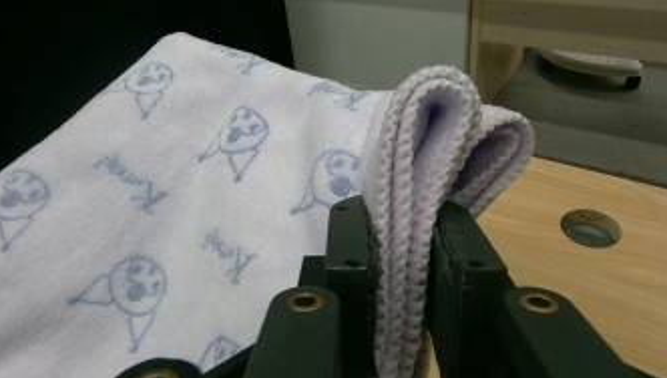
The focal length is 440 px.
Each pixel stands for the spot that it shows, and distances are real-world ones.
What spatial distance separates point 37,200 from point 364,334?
116mm

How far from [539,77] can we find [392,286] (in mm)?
1940

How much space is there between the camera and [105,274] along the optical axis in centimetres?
12.3

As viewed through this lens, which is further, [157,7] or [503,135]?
[157,7]

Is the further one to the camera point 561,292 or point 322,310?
point 561,292

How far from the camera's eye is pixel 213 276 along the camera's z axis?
112 millimetres

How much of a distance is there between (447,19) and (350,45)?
14.57 inches

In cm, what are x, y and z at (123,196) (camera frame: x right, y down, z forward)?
(-6.4, 0.2, 13.7)

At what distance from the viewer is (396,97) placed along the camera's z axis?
0.301ft

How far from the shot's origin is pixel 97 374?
0.354 ft

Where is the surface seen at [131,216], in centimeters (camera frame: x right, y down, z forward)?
(-6.0, 0.8, 13.3)

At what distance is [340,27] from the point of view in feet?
5.119

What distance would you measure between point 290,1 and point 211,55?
154.1 centimetres

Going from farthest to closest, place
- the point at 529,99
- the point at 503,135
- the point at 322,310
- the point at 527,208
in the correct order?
the point at 529,99
the point at 527,208
the point at 503,135
the point at 322,310

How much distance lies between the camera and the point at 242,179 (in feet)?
0.426

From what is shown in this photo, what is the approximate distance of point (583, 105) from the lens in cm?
156.5

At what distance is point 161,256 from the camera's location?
4.90 inches

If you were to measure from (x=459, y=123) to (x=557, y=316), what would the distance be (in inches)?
1.72

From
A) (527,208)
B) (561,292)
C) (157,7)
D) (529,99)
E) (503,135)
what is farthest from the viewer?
(529,99)

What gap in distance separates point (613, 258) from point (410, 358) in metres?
0.336

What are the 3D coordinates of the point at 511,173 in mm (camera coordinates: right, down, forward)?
(46, -4, 110)

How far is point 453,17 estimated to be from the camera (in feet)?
4.442

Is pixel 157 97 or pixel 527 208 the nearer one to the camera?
pixel 157 97
